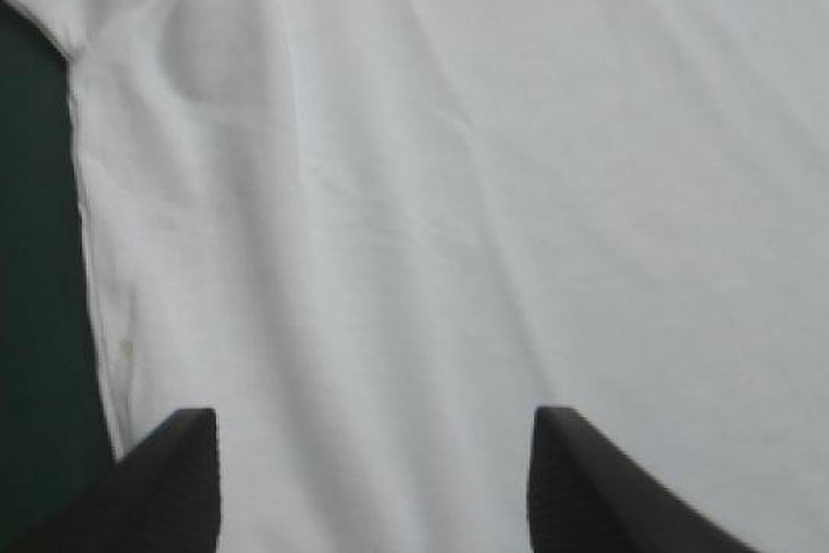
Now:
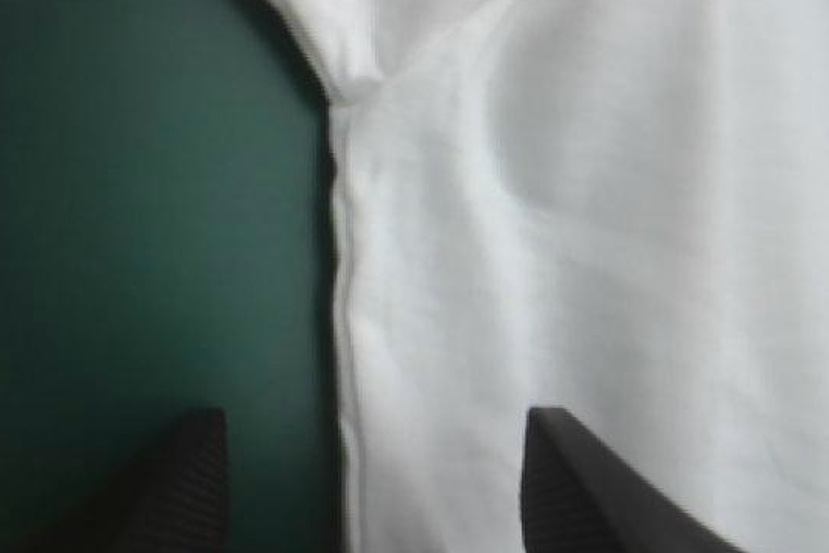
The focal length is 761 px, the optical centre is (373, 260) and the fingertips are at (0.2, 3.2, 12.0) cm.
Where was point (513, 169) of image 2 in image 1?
[175, 82]
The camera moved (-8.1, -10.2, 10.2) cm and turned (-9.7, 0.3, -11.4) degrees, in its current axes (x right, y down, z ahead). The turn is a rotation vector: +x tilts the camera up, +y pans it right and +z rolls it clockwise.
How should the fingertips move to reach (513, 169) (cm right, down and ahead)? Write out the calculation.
Match in image 1: (175, 82)
Lens distortion: small
Corrected for the turn = (175, 82) rotated by (9.7, -0.3, 11.4) degrees = (213, -100)
Shift in x = 213 - 513 = -300 px
Pixels from centre = 213 - 373 = -160 px
Depth = (focal length * move right - pixels from centre * move ahead) / shift = (761 * (-8.1) - (-160) * 10.2) / (-300) = (-6164.1 - (-1632)) / (-300) = -4532.1 / (-300) = 15.1 cm
Right of the camera = (x - centre x) * depth / focal length = (513 - 373) * 15.1 / 761 = 2.8 cm
Down from the camera = (y - centre y) * depth / focal length = (169 - 260) * 15.1 / 761 = -1.8 cm
From the fingertips = (right, down, depth) - fingertips = (2.8, -1.8, 15.1) - (0.2, 3.2, 12.0) = (2.6, -5.0, 3.1) cm
Is that point where the fingertips would close? no
